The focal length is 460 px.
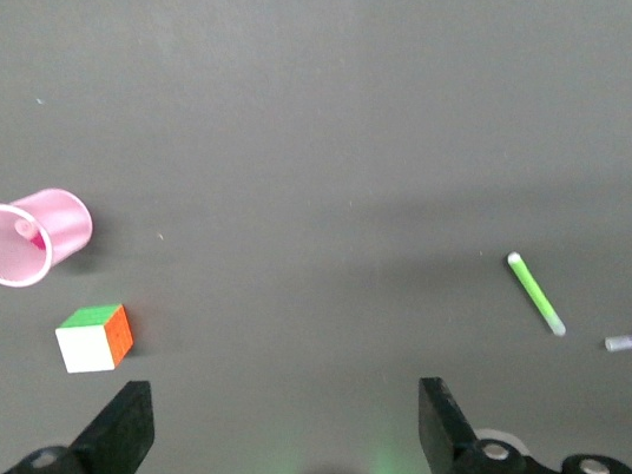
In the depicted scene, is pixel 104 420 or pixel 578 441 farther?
pixel 578 441

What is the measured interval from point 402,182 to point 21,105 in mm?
452

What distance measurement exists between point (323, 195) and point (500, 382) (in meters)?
0.360

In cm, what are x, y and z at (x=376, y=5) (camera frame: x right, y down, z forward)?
(6.5, -24.7, 48.5)

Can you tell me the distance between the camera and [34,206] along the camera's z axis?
48.8cm

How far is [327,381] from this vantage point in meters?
0.633

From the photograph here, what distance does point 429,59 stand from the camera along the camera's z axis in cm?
50.1

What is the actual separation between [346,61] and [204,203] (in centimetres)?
23.4

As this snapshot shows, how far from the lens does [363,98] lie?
1.690 feet

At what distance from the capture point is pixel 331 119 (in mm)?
523

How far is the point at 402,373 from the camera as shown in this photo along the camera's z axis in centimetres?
62.7

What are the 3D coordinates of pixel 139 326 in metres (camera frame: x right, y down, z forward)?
(-0.236, 0.119, 0.610)

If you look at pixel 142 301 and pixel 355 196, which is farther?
pixel 142 301

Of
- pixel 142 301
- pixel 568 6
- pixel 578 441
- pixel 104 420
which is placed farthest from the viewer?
pixel 578 441

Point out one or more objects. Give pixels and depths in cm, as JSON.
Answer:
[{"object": "pink cup", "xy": [27, 237], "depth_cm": 49.0}]

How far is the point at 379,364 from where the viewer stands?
0.623 m

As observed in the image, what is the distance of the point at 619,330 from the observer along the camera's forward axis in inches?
23.67

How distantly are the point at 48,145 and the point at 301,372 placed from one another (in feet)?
1.401
